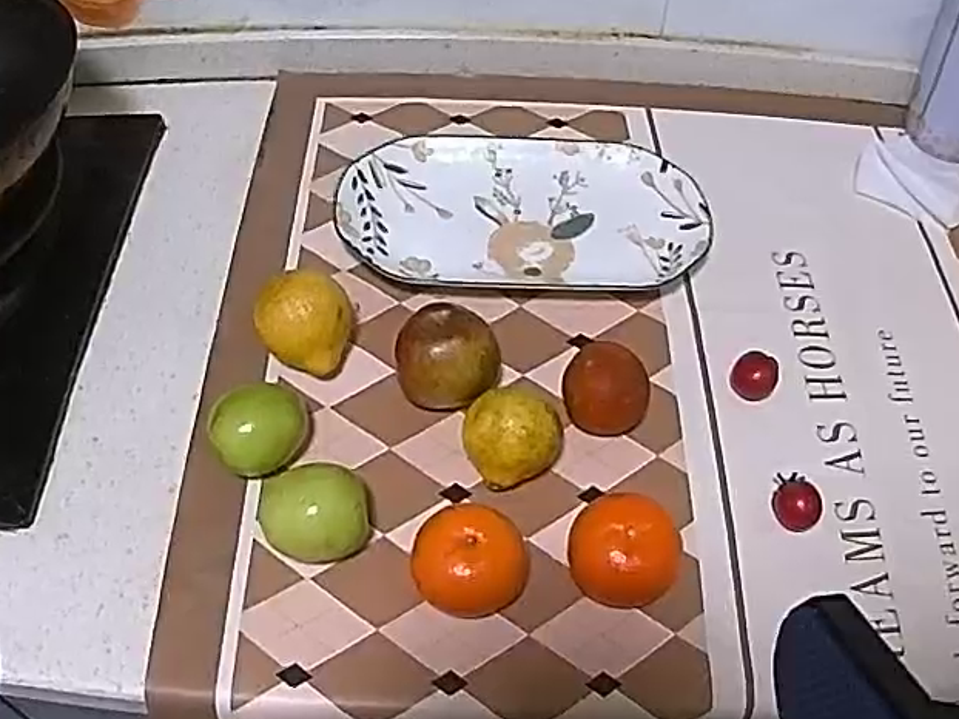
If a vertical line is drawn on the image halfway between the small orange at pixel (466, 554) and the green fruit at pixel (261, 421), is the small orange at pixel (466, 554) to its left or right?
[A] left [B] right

[B] right

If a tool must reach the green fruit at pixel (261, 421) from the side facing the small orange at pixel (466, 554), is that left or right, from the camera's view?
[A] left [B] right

[B] right

